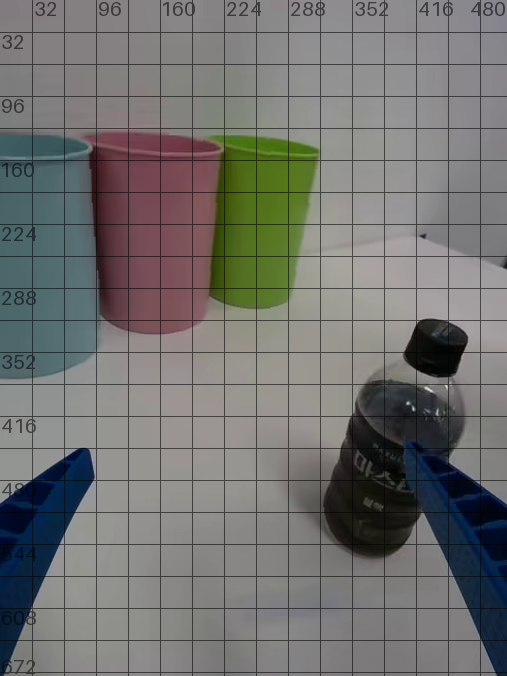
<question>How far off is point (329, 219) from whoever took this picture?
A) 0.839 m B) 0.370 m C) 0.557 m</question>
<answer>A)</answer>
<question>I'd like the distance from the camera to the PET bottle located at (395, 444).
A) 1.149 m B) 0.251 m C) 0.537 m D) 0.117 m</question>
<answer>B)</answer>
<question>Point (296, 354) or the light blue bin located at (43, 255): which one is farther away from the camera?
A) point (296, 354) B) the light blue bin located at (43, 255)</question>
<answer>A)</answer>
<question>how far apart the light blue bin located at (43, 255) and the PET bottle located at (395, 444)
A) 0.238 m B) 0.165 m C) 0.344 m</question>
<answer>C)</answer>
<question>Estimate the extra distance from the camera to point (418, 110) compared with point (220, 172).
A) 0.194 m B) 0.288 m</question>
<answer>B)</answer>
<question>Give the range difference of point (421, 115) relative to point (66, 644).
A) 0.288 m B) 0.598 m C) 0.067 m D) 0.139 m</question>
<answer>B)</answer>
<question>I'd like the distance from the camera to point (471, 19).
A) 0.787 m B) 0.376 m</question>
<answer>A)</answer>
